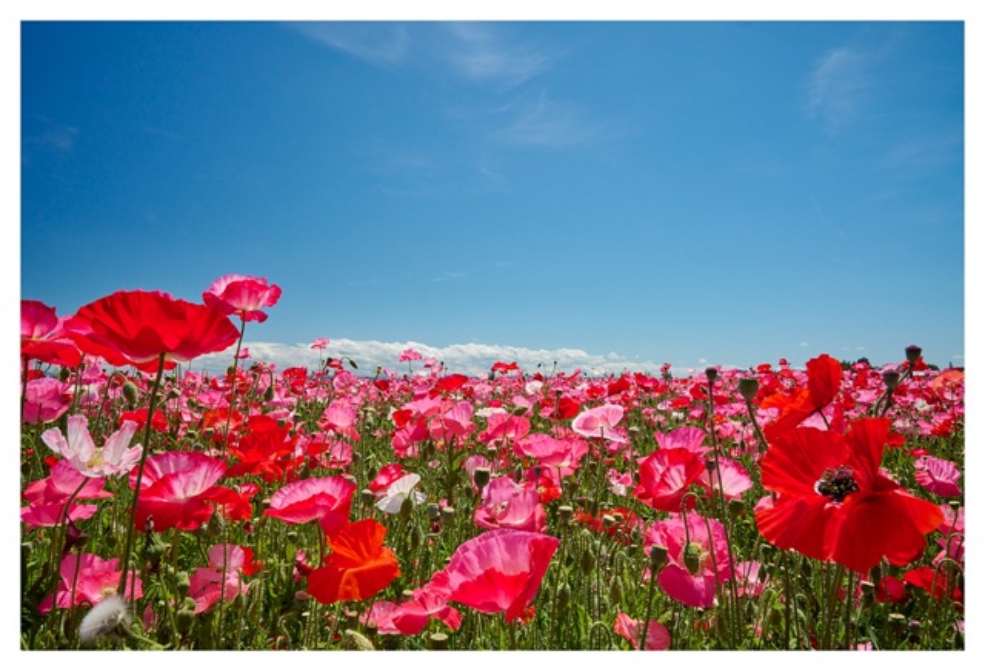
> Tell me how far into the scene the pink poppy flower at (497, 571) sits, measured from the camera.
Approx. 33.2 cm
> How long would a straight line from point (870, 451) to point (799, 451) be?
Approx. 3.0 cm
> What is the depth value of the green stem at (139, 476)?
Approx. 36.0 cm
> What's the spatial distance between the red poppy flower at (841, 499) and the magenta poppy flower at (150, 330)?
Approx. 32.9 cm
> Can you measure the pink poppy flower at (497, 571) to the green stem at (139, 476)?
Approx. 17.1 cm
